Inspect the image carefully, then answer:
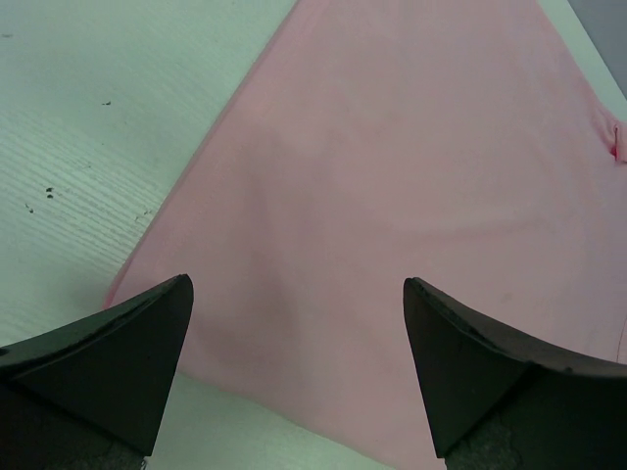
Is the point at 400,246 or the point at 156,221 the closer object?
the point at 156,221

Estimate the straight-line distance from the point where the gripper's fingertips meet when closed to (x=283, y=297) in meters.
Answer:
0.084

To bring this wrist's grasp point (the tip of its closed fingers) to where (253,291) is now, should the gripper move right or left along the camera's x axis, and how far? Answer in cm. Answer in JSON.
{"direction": "left", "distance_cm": 2.8}

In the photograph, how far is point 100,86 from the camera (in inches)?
7.34

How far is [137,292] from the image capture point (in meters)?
0.190

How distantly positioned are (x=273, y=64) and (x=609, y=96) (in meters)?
0.458

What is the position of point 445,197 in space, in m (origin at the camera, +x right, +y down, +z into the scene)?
(0.106, -0.034, 0.306)

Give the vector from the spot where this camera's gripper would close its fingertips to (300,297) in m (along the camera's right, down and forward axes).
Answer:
(-0.002, 0.018, 0.087)

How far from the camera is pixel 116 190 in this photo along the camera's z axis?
0.188 metres

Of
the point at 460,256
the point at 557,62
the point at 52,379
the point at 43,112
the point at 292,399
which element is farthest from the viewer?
the point at 557,62

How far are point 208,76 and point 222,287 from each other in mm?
118

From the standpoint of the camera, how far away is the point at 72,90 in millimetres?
181

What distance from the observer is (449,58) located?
0.317 m

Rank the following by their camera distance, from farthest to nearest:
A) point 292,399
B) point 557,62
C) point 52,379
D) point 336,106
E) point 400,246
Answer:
point 557,62, point 400,246, point 336,106, point 292,399, point 52,379

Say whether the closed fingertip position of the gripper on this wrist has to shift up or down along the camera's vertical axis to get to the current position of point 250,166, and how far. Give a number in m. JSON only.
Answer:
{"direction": "up", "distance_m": 0.059}

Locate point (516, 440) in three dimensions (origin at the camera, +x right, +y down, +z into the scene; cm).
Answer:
(3.7, 3.6, 6.8)

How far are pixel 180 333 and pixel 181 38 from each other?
0.161 meters

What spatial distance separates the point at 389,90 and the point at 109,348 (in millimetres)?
257

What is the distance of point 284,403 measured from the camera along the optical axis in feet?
0.745

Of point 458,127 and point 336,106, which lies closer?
point 336,106

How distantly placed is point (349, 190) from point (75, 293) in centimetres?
16.8

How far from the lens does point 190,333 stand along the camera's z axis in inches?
7.95

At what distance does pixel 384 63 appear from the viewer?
11.05 inches

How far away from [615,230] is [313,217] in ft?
1.383

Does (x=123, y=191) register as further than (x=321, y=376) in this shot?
No

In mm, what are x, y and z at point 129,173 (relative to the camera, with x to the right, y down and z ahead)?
(-91, -33, 191)

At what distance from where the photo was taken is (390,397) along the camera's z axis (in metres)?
0.268
